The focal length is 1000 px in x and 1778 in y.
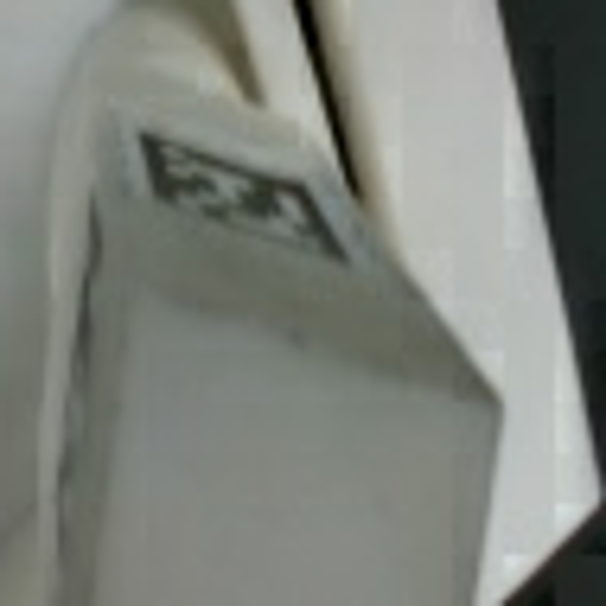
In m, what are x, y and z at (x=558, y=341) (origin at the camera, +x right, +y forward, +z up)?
(0.039, 0.161, -0.003)

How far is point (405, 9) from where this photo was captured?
0.478 feet

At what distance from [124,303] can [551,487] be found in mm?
106

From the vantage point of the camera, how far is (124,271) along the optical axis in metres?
0.08

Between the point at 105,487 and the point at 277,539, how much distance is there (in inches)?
0.54

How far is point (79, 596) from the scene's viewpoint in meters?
0.08

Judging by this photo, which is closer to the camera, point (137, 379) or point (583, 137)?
point (137, 379)

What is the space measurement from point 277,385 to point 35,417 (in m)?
0.10

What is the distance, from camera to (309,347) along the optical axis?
0.258ft

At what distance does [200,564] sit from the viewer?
3.08 inches

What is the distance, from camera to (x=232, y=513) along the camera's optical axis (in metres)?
0.08

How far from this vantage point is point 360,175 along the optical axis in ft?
0.49

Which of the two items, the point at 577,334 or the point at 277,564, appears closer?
the point at 277,564

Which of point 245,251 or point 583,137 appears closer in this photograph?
point 245,251

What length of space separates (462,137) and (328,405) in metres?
0.08

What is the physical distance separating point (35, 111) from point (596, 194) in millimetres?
101

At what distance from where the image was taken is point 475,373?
0.09m

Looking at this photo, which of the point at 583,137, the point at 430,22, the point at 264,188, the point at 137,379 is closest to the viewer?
the point at 137,379

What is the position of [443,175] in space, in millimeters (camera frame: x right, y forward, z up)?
(21, 152, 11)

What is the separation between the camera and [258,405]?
0.08 m

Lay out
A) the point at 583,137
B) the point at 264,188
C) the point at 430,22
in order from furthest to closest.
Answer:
the point at 583,137 > the point at 430,22 > the point at 264,188

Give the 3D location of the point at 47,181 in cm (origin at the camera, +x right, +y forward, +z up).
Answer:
(-4.2, 16.4, 1.1)
